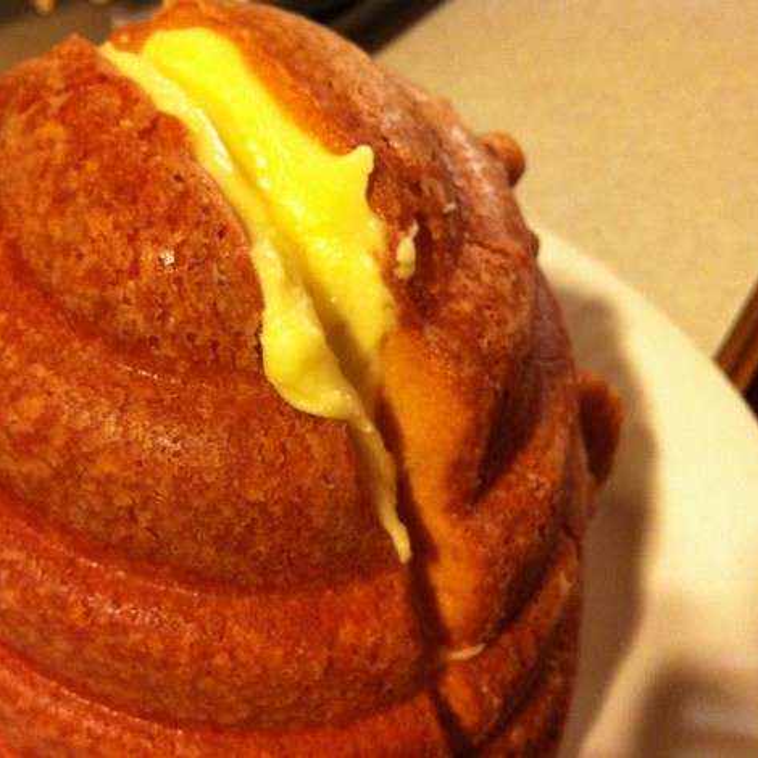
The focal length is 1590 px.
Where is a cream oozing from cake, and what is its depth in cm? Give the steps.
Location: (292, 236)
Edge pixels: (195, 28), (408, 555)
Size in pixels = sqrt((408 - 195)**2 + (555 - 28)**2) = 568 px
Physical size ~ 11.0 cm
Depth = focal length * physical size / size in pixels = 1590 * 11.0 / 568 = 30.8 cm
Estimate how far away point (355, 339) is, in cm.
30.9
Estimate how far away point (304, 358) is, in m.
0.294
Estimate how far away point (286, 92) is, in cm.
31.5
